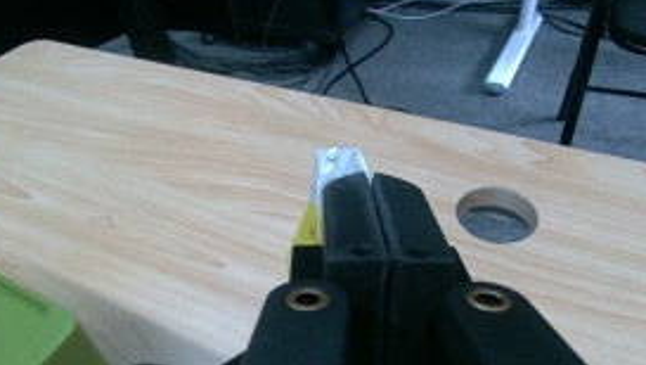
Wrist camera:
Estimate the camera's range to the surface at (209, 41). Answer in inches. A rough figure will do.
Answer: ~73 in
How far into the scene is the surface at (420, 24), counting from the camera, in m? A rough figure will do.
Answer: ~1.88 m
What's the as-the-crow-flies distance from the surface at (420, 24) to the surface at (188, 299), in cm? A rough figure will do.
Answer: ~176 cm
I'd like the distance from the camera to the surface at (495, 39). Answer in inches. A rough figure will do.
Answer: ~69 in
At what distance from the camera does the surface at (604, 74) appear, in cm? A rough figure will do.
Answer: ~152 cm
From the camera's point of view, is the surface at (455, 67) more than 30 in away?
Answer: yep
